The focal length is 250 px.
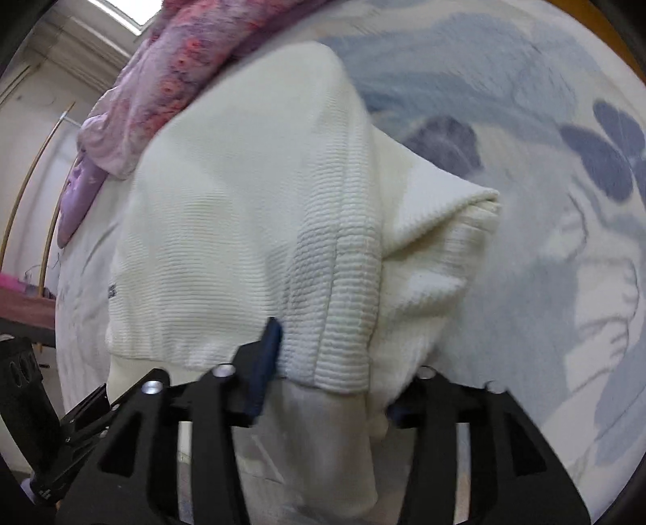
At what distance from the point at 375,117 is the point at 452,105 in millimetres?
88

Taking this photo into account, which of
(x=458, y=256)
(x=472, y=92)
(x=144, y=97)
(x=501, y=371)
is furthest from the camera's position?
(x=144, y=97)

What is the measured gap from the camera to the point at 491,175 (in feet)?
0.559

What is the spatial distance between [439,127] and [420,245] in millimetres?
177

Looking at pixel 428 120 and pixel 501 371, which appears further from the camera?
pixel 428 120

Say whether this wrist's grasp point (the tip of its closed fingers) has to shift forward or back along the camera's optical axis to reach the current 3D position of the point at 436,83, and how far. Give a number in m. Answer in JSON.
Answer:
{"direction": "forward", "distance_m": 0.081}

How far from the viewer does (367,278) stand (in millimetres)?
96

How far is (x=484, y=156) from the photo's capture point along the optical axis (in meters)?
0.176

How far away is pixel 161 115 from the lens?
311 millimetres

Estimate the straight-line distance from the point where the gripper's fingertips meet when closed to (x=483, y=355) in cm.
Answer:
11.9

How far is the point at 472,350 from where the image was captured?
0.476ft

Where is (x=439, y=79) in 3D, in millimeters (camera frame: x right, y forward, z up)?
(139, 209, 214)

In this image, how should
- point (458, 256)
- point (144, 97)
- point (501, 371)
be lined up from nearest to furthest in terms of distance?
point (458, 256) < point (501, 371) < point (144, 97)

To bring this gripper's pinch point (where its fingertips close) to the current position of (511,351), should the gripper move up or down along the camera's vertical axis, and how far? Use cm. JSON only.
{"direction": "down", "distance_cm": 3.0}

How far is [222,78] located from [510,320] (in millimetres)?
469

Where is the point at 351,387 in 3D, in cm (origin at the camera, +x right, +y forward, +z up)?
(1.1, 8.2, -4.6)

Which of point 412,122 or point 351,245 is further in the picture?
point 412,122

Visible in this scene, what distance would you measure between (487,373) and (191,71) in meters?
0.528

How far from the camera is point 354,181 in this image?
4.22 inches

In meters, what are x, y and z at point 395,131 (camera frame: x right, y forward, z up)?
(0.074, 0.218, 0.131)

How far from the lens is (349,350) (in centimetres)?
8.8

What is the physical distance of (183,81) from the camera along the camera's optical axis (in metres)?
0.280

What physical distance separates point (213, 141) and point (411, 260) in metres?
0.178

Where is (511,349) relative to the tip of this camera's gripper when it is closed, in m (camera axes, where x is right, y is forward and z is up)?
(0.138, 0.004, -0.028)

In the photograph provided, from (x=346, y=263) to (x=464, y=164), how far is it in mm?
170

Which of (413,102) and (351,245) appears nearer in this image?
(351,245)

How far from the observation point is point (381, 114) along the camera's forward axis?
0.230 meters
